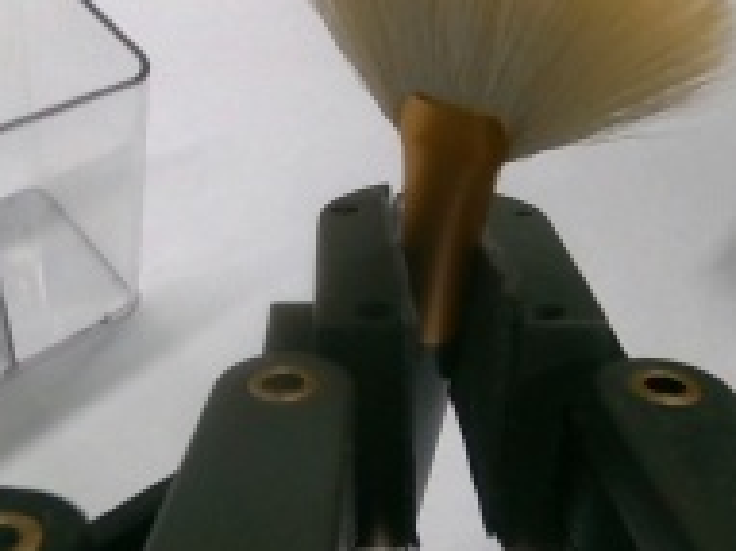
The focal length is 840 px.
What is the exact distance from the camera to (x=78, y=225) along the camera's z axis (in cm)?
20.4

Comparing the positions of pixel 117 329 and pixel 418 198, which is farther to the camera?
pixel 117 329

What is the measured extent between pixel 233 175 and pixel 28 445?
0.388 ft

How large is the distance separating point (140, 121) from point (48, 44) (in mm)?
43

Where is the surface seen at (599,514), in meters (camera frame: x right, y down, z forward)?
(0.023, 0.024, 0.082)

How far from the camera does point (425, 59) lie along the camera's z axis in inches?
3.58

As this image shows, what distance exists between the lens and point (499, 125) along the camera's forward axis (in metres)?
0.093

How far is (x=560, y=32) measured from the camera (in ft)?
0.286

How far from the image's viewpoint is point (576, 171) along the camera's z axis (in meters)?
0.338

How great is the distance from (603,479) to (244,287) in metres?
0.198

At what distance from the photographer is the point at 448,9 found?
0.288 ft

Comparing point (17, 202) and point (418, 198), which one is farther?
point (17, 202)

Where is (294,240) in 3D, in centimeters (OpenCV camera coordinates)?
(-2.4, -1.1, 28.1)

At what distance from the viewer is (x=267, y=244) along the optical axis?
0.278m

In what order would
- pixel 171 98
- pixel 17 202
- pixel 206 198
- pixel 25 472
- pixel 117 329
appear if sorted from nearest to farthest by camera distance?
pixel 17 202 < pixel 25 472 < pixel 117 329 < pixel 206 198 < pixel 171 98

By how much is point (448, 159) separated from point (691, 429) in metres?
0.040

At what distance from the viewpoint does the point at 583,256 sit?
1.012ft
